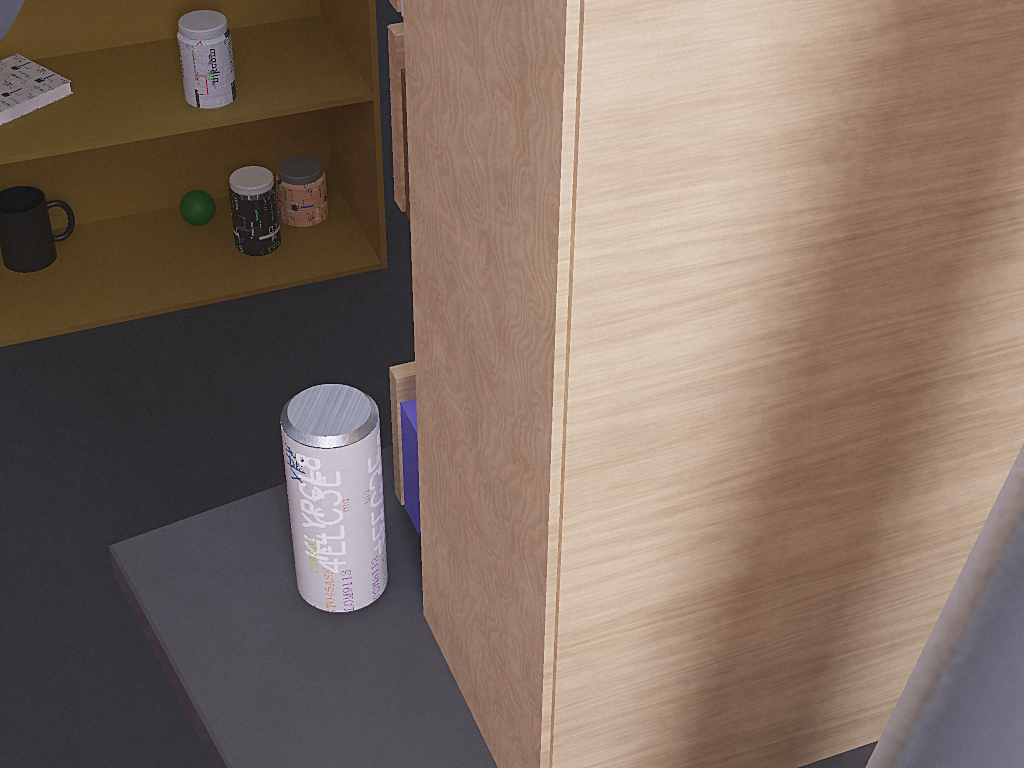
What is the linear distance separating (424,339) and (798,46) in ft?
0.93

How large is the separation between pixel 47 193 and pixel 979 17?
2.13 m

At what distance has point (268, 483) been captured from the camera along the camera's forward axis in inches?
82.64

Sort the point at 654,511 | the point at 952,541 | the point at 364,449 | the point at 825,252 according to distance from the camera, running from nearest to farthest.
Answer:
the point at 825,252 → the point at 654,511 → the point at 952,541 → the point at 364,449

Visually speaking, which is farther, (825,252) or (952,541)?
(952,541)

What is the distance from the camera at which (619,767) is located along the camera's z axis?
2.574 ft

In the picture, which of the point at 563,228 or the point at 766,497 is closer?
the point at 563,228

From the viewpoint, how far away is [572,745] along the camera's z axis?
759mm

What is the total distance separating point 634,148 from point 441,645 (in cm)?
42.1

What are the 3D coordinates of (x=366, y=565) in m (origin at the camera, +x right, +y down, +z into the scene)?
(-0.082, 0.103, 0.909)

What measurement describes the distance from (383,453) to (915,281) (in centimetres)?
46.5

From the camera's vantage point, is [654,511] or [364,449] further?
[364,449]

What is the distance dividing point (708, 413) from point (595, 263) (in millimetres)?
103

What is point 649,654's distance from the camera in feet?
2.43

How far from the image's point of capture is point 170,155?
254.7 cm

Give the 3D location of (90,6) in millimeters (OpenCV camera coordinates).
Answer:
(-619, -554, 2355)

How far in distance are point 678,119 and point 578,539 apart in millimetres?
196

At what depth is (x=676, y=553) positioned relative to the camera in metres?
0.70

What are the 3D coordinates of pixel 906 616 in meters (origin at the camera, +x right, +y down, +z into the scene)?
(0.197, 0.116, 0.801)

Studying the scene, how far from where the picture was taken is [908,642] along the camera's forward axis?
81.6 cm

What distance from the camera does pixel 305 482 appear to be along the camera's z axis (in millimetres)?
866

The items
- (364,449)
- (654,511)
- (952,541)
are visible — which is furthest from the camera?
(364,449)

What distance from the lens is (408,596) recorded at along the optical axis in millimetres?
941
